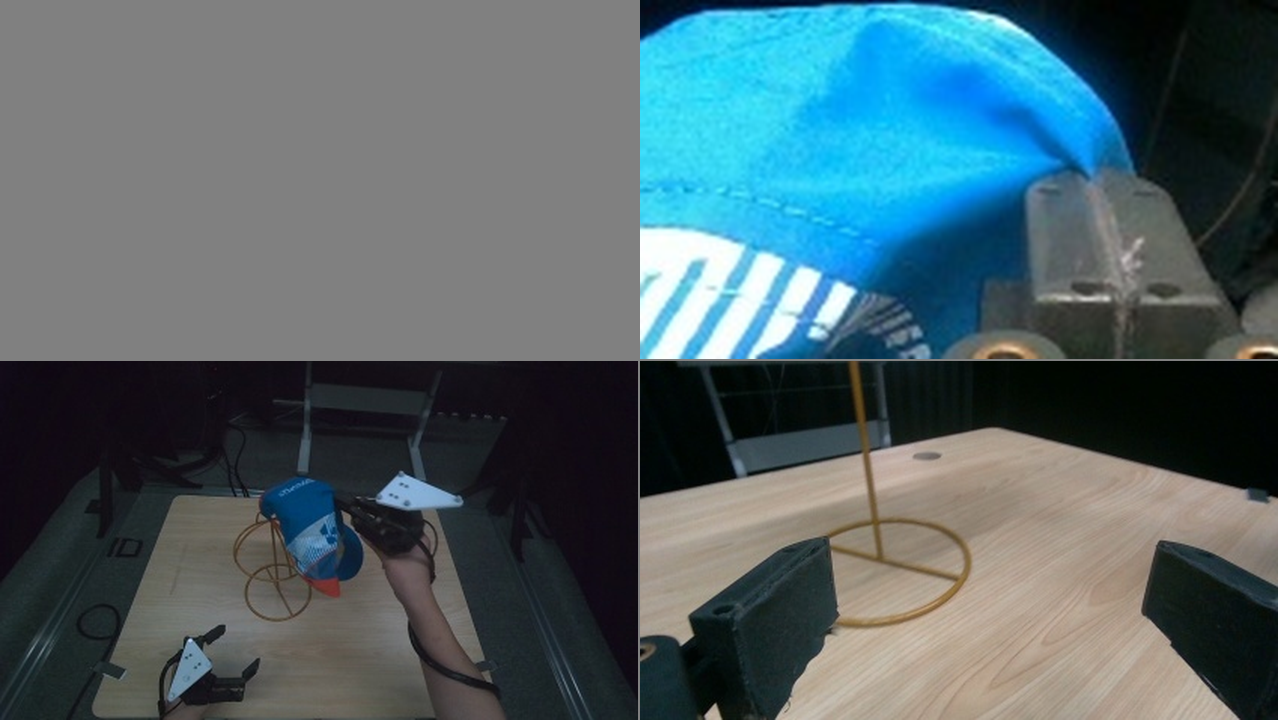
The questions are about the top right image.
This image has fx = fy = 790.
Is it the case that the spot at [1098, 353] is closer to the camera than the spot at [1217, 194]? True or false?
True
From the camera, how far is the spot at [997, 1]? (Unit: m)
1.54 meters
The spot at [997, 1] from the spot at [1170, 110], distance? (Unit: m)
0.40 meters
the depth at the spot at [1170, 110]? (Unit: m)
1.53 meters
how far away is the spot at [1276, 1] from the camera in this shot
(Unit: m)
1.16 meters
Compute the depth of the spot at [1261, 88] in camera coordinates. (Unit: m)
1.40 meters
